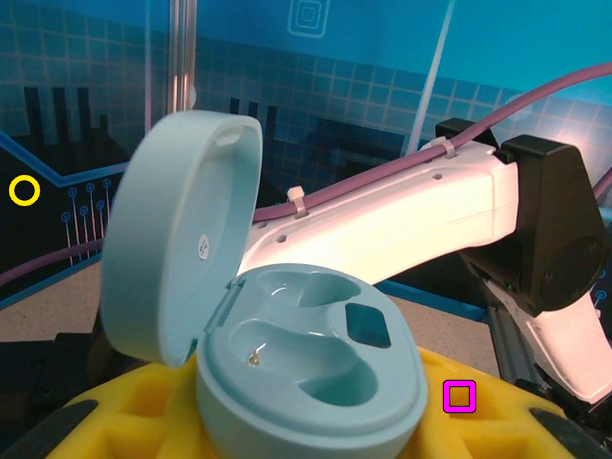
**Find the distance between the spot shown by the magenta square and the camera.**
2.7 in

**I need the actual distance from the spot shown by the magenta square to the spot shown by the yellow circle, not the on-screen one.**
26.3 in

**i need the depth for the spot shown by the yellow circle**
21.8 in

